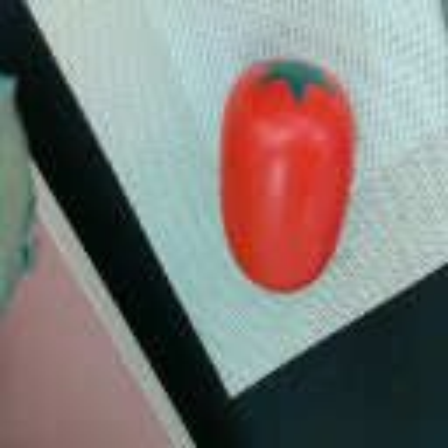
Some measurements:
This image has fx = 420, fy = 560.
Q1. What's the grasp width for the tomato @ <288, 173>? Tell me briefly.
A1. Width-wise, the tomato @ <288, 173> comes in at 0.042 meters.

